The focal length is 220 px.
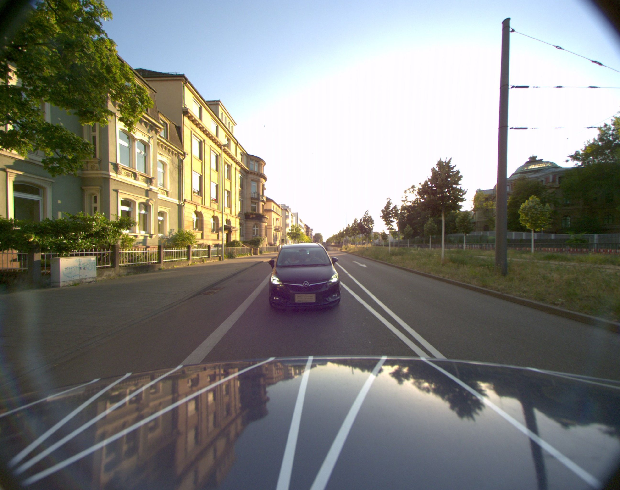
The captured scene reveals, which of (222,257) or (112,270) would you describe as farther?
(222,257)

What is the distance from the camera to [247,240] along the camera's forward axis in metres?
35.8

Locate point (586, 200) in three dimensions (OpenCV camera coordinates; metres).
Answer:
(64.84, -11.15, 51.34)

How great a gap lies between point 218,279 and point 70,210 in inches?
329

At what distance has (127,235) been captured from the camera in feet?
40.8

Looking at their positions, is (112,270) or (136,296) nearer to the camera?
(136,296)

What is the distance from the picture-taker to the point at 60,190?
34.2 ft

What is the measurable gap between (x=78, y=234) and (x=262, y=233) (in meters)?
30.0

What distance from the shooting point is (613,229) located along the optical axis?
39.8 meters

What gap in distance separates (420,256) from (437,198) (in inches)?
182

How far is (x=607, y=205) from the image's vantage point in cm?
5394

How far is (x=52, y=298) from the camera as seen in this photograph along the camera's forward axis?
636cm

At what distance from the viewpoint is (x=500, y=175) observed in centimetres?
837

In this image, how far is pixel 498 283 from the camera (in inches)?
293

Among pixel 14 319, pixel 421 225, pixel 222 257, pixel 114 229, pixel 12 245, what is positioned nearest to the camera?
pixel 14 319

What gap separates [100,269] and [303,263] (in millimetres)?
9000

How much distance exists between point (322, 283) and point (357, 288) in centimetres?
324

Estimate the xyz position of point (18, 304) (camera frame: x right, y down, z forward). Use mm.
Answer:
(-7674, 1500, 5700)

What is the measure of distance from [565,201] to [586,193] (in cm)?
1475

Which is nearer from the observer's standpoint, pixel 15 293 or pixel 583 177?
pixel 15 293

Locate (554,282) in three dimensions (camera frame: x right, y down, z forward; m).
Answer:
(7.47, 1.07, 6.68)

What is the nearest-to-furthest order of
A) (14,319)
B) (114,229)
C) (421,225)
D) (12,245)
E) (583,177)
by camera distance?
(14,319) < (12,245) < (114,229) < (583,177) < (421,225)

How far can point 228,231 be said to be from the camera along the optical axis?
29449 millimetres
